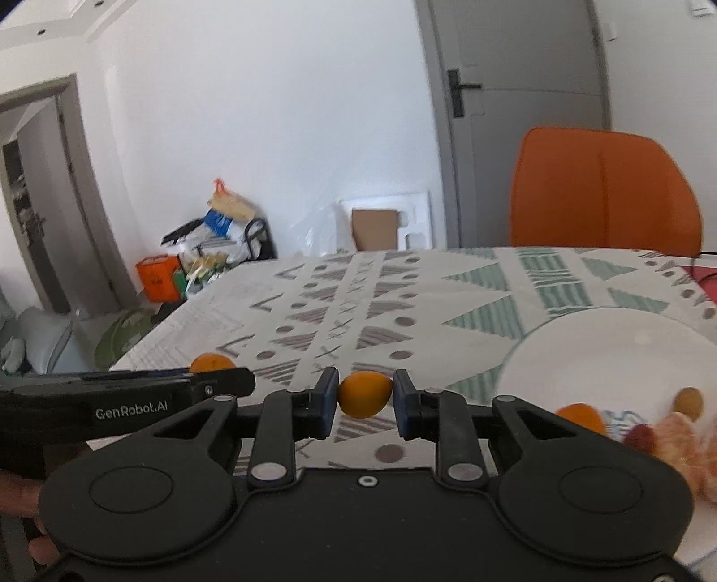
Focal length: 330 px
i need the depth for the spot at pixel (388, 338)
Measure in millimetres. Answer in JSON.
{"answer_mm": 296}
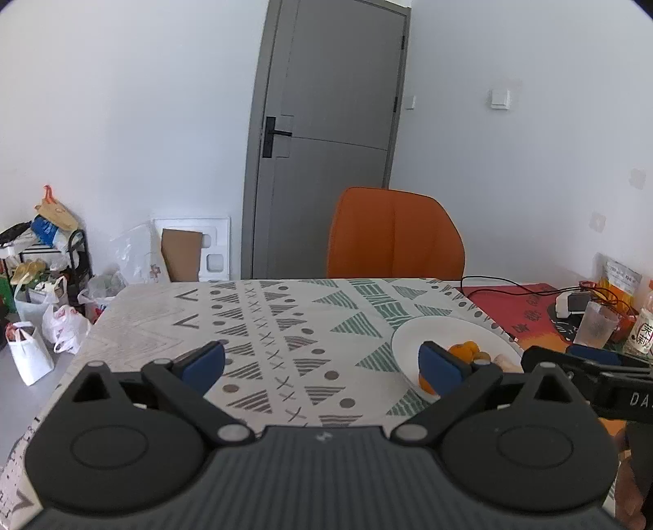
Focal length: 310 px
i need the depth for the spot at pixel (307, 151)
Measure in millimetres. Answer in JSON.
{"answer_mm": 1624}
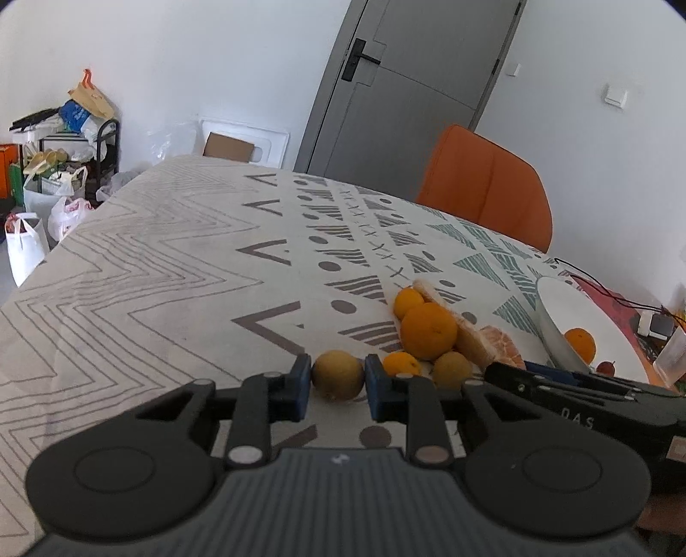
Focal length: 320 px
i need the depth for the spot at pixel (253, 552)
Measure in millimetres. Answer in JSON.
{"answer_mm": 34}
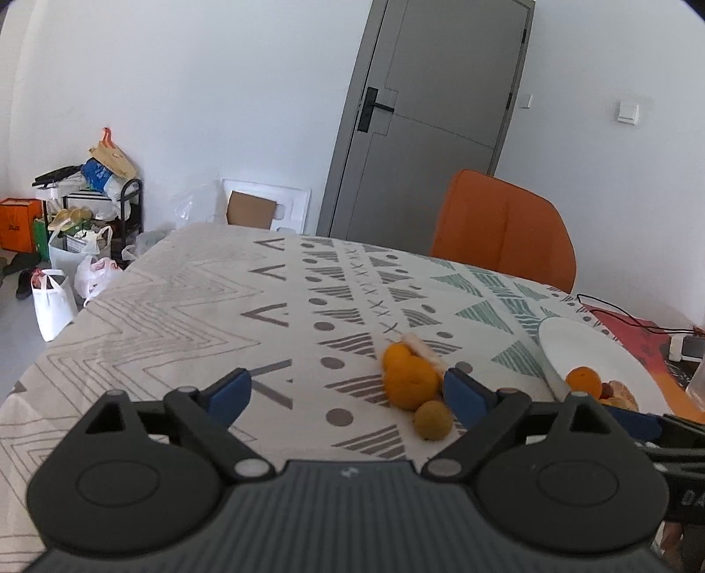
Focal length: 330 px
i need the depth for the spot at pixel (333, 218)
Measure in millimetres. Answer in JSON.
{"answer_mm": 1667}
